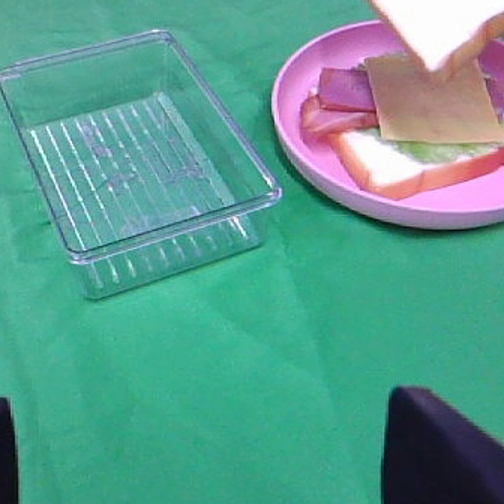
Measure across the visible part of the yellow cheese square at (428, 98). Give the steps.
Real size: about 8.0 cm
Endpoints: (374, 98), (489, 98)
Size in the image = 489 - 374 = 115 px
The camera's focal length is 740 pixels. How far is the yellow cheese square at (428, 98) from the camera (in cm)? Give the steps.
Distance from the camera = focal length * real size / size in the image = 740 * 8.0 / 115 = 51.5 cm
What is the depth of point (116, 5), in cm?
66.2
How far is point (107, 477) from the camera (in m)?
0.375
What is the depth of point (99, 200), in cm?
50.0
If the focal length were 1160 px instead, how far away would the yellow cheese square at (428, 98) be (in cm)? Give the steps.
Distance from the camera = focal length * real size / size in the image = 1160 * 8.0 / 115 = 80.7 cm
